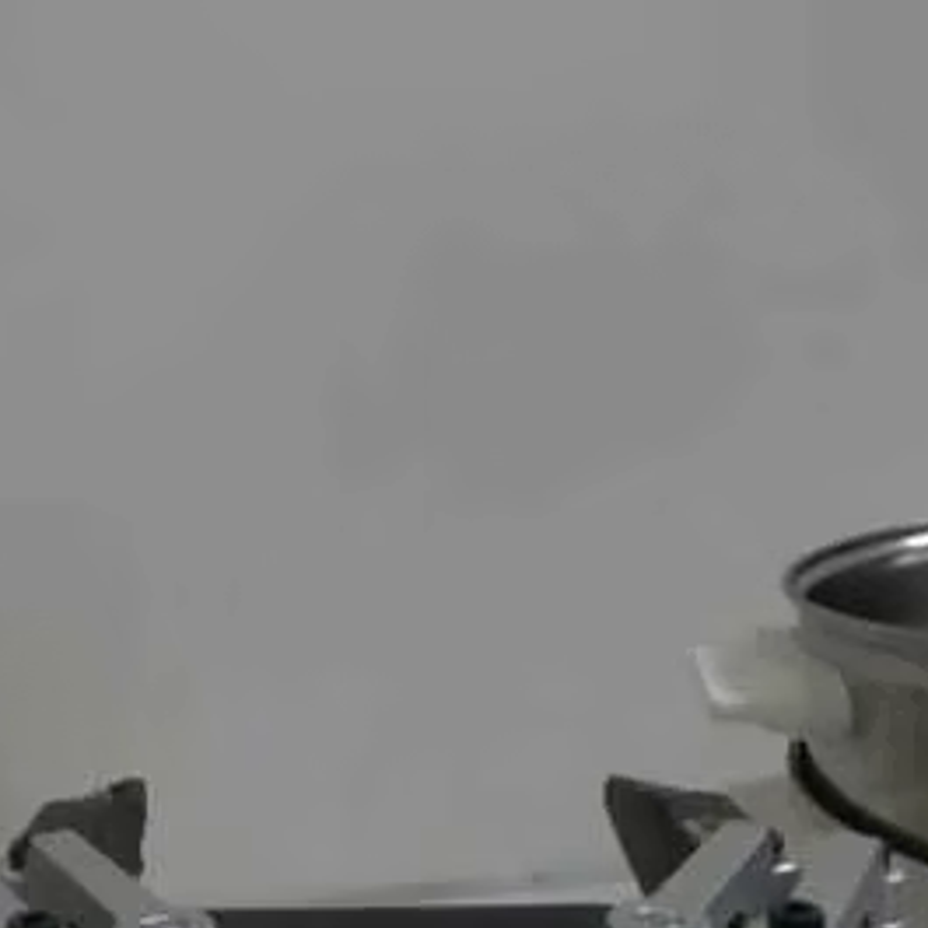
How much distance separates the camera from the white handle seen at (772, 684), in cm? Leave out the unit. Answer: 40.5
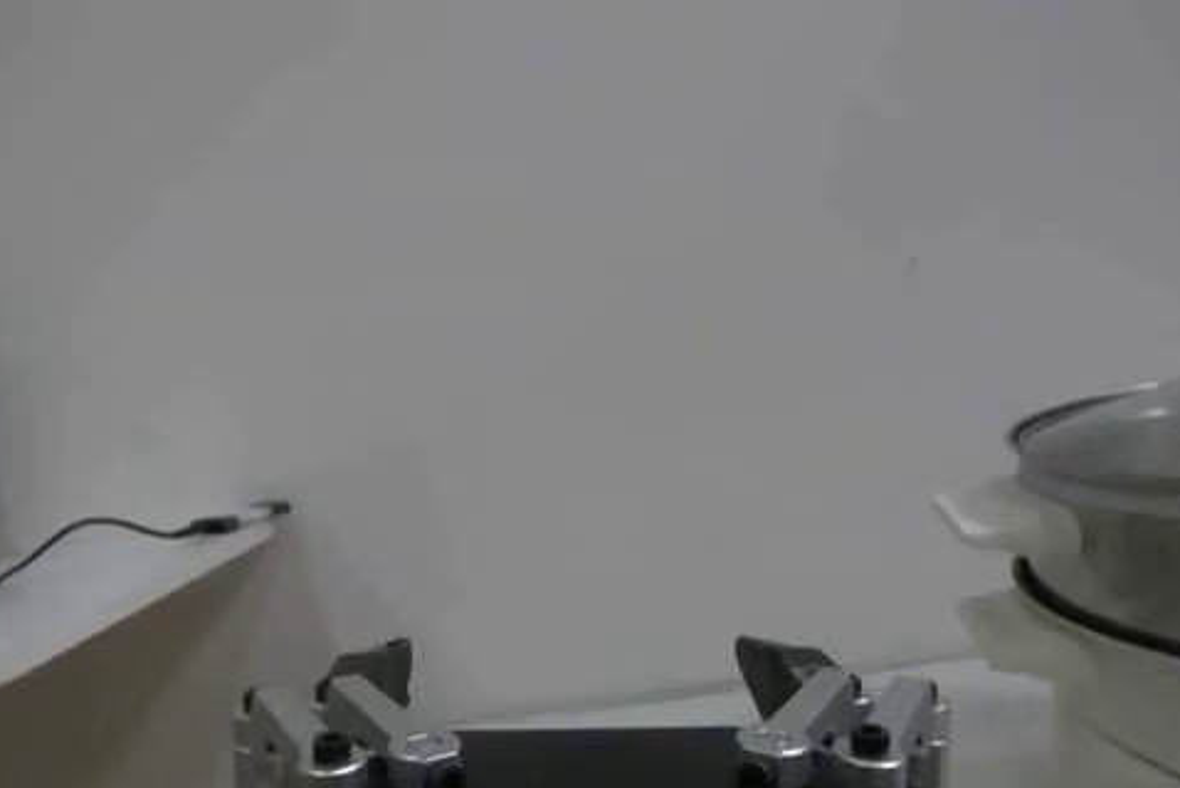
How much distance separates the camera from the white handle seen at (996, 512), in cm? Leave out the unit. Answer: 38.2
